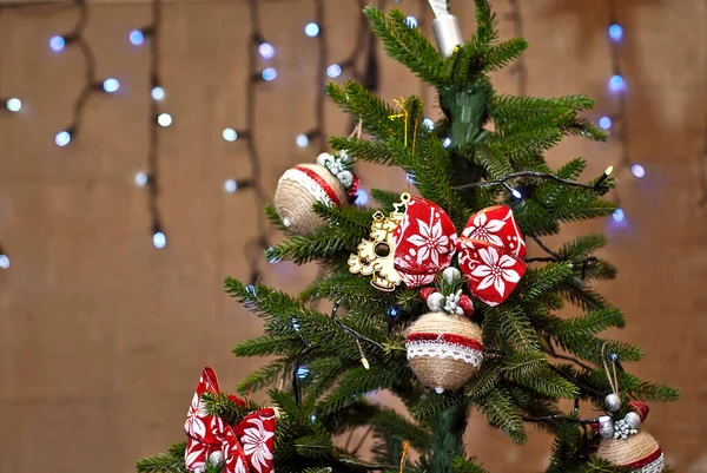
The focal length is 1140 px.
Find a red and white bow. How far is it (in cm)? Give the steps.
Position in the image: (473, 247)
Edge pixels: (394, 235), (524, 262)
Apparent size = √((524 - 394)² + (262 - 235)²) = 133 px
True size ≈ 13.5 cm
Distance = focal length × true size / apparent size = 1140 × 13.5 / 133 = 115.7 cm
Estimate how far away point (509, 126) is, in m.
1.306
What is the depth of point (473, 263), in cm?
114.5
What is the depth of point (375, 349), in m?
1.199
